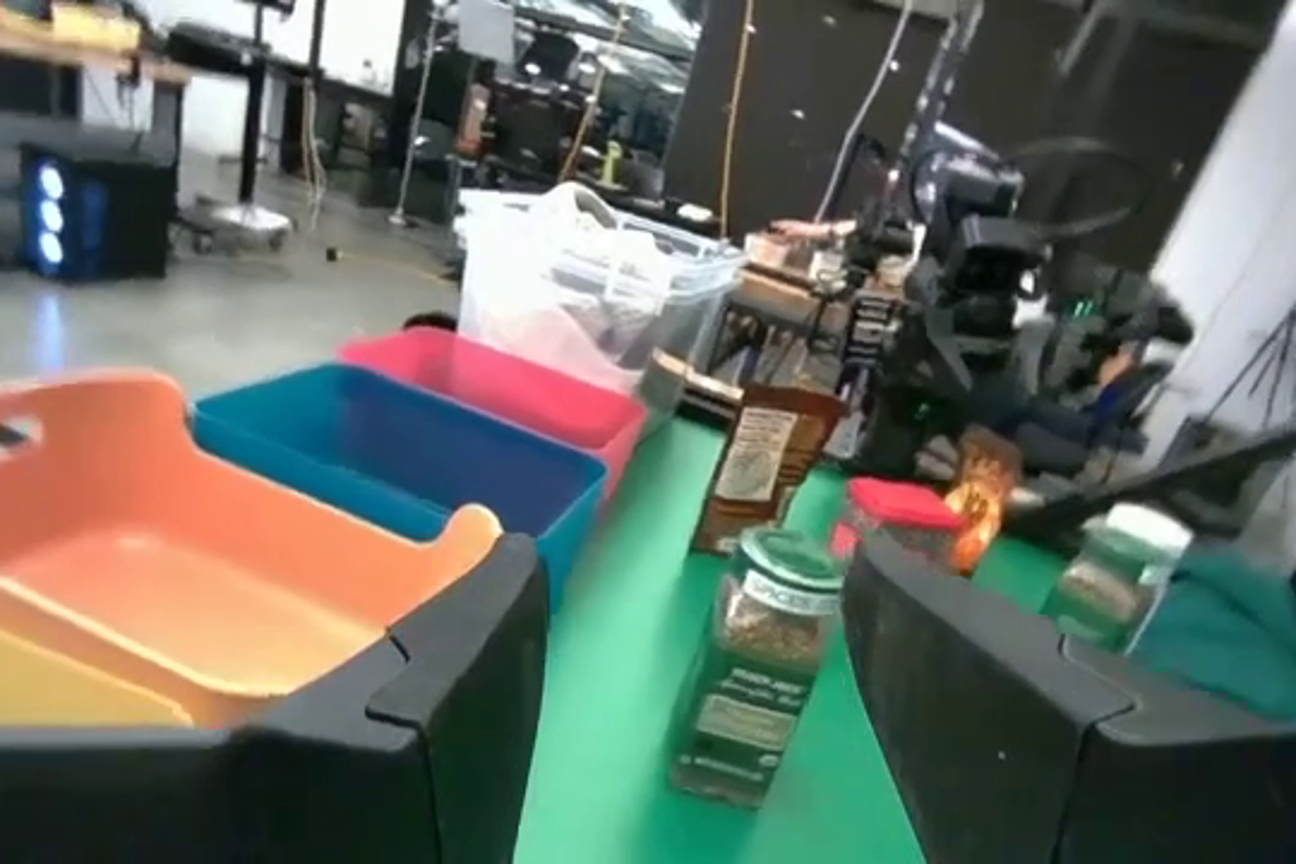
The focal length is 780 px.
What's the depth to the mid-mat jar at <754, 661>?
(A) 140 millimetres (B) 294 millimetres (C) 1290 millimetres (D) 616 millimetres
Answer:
(B)
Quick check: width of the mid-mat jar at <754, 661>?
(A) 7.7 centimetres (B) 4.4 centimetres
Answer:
(B)
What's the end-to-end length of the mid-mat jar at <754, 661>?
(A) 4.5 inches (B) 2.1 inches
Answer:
(A)
